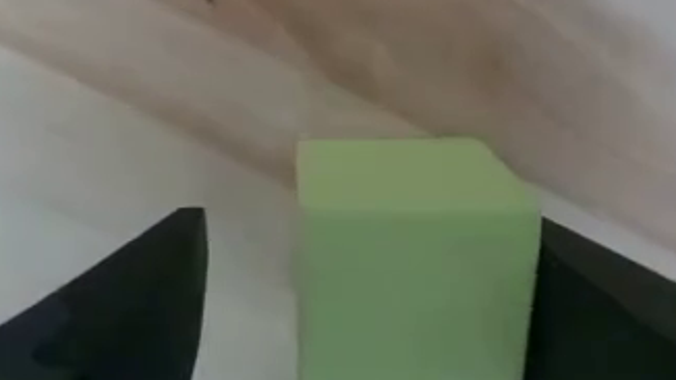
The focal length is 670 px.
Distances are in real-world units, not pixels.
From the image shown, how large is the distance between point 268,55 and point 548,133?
49 mm

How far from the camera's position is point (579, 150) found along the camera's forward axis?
0.390ft

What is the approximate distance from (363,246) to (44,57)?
62 mm

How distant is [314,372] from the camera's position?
9.0cm

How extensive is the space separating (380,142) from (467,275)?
0.112ft

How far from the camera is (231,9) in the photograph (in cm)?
10.5

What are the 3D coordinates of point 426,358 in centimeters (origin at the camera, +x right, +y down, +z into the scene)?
(1.1, 2.1, 9.0)

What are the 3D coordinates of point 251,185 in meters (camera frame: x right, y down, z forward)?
(-0.015, -0.001, 0.116)

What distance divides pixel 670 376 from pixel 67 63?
92mm

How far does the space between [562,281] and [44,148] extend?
3.25 inches

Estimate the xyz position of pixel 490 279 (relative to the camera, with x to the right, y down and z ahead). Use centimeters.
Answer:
(1.9, 1.1, 8.7)

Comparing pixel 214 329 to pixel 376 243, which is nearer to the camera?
pixel 376 243

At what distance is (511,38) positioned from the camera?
11.1 cm

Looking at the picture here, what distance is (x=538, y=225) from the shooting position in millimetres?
86

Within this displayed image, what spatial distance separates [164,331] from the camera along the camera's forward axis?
81 mm

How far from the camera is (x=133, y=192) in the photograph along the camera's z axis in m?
0.115

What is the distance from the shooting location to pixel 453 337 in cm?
9.0

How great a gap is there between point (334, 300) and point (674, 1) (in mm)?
75

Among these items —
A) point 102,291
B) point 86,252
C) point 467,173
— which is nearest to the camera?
point 102,291

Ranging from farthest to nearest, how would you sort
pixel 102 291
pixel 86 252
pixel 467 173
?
pixel 86 252 → pixel 467 173 → pixel 102 291

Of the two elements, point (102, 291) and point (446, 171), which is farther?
point (446, 171)

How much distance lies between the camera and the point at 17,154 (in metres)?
0.110

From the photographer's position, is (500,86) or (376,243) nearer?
(376,243)
